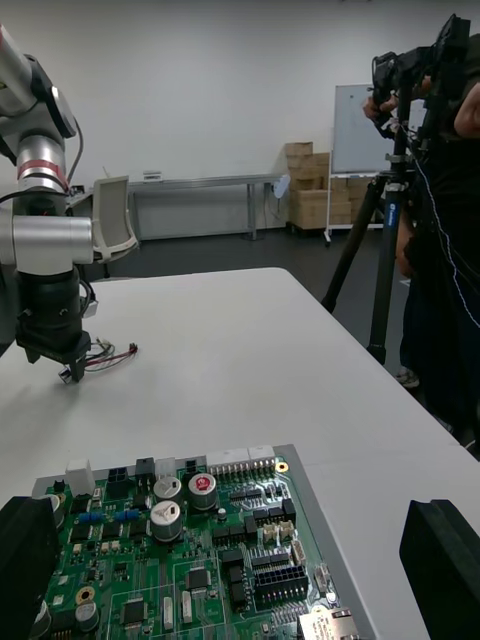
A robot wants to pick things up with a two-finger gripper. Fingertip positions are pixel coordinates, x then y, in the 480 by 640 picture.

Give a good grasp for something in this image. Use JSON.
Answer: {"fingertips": [[133, 524], [236, 500]]}

